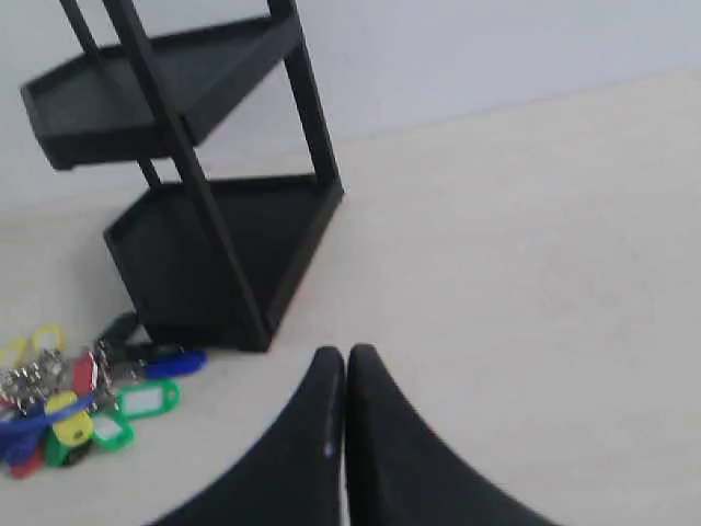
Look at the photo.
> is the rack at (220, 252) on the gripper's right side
No.
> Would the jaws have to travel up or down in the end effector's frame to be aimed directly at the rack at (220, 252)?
You'd move down.
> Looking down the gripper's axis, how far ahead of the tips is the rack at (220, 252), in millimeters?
241 millimeters or so.
